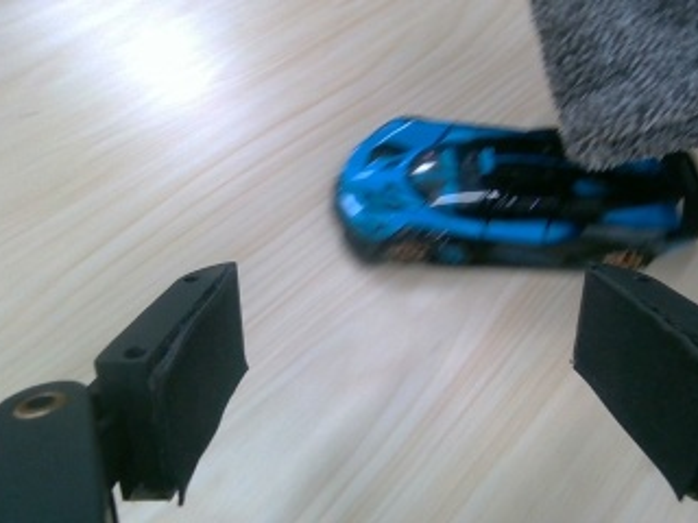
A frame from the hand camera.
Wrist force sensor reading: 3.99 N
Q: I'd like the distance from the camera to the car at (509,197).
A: about 18.8cm
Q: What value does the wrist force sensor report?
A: 3.99 N
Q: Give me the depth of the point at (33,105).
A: about 25.5cm
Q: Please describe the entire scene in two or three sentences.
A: A blue and black toy car rests on a light surface with a wood-grain pattern, and a grey, fuzzy piece of material overlaps its rear portion. Two dark gripper fingers extend into view from the left and right edges. A bright reflection of light appears on the surface towards the upper left, and the image is slightly blurred.
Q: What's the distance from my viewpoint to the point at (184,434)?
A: about 6.8cm
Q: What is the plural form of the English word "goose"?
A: Geese
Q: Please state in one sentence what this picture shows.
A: The picture shows a blue and black toy car on a pale wood-grain surface, partly covered by a grey textured material, with dark gripper fingers visible on either side.
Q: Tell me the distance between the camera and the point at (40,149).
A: about 24.0cm
